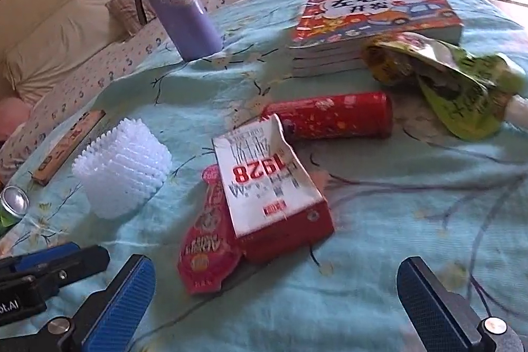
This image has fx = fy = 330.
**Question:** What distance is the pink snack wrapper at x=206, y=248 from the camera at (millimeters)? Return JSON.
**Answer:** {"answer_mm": 179}

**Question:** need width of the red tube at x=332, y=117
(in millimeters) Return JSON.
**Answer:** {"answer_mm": 28}

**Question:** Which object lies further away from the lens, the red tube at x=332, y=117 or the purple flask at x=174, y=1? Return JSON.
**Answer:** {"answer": "purple flask"}

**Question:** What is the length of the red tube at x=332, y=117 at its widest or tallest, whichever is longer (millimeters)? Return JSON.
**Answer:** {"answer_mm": 76}

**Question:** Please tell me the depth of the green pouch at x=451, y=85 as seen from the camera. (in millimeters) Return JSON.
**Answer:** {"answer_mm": 190}

